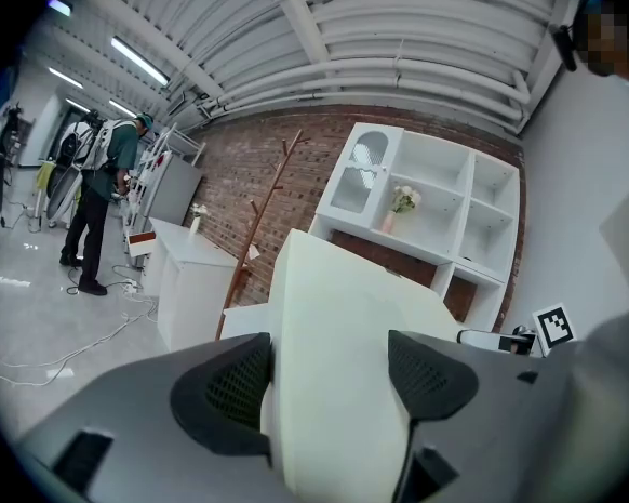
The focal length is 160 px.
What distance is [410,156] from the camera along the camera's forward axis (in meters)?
0.871

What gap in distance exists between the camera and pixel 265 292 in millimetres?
1299

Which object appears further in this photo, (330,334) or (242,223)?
(242,223)

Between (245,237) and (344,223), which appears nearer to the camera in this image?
(344,223)

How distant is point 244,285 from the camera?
140.0cm

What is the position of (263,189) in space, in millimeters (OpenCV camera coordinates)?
(-498, -590, 1496)

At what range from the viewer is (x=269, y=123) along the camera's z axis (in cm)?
169.0

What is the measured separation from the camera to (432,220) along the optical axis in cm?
82.2

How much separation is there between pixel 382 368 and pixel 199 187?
9.204 feet

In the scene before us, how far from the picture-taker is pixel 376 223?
76.6 cm

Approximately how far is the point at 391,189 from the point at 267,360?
2.946 feet

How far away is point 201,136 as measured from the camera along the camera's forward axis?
8.243 ft

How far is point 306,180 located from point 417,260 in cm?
104.9

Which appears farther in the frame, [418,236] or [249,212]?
[249,212]

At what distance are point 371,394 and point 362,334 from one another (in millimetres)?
37

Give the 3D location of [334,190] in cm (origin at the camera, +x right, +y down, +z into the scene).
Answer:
(10.3, -32.1, 83.0)

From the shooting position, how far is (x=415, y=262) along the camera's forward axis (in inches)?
35.30

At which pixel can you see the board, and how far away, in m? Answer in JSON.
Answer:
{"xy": [342, 373], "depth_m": 0.074}
